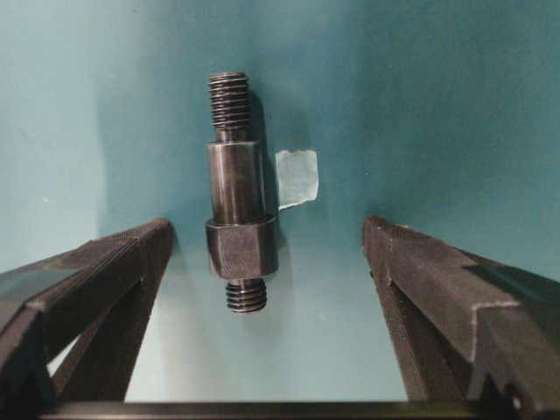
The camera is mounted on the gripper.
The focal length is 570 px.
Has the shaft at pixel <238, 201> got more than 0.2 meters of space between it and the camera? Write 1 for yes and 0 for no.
0
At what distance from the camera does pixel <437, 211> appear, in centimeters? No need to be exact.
17 centimeters from the camera.
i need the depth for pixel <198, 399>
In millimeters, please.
It's roughly 185 millimeters from the lens.
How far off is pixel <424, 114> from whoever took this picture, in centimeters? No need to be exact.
About 16 centimeters from the camera.
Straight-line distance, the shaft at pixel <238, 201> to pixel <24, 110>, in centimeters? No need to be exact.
7 centimeters
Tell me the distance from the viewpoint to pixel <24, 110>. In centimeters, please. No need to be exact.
Depth: 16 centimeters.
